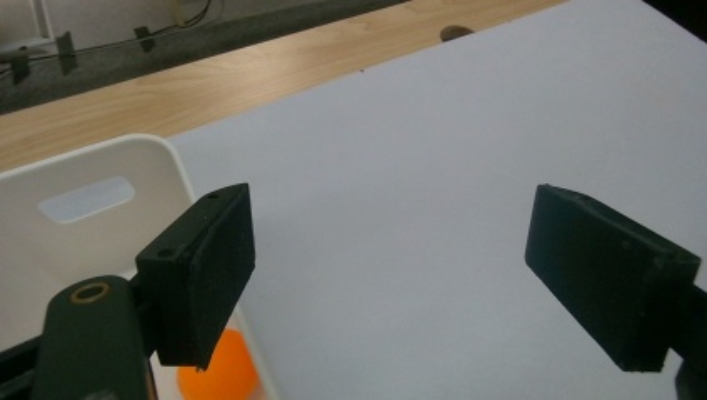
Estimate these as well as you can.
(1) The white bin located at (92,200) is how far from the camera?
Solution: ~26.3cm
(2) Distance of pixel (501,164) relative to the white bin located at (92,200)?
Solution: ~32.2cm
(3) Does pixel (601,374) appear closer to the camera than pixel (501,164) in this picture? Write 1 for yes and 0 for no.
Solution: 1
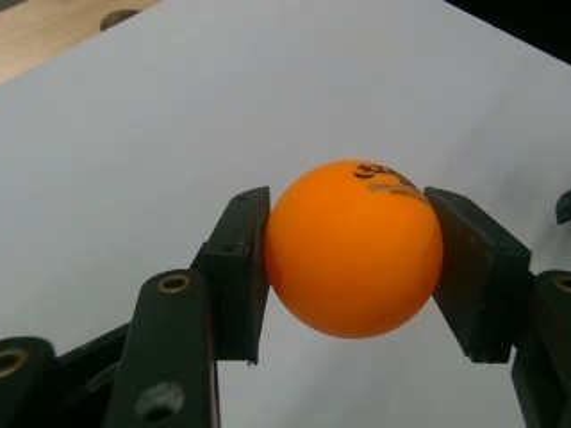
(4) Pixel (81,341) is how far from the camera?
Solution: ~20.9cm
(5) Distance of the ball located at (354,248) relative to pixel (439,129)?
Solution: ~26.8cm
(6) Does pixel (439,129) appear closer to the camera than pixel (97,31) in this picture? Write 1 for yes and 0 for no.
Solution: 1
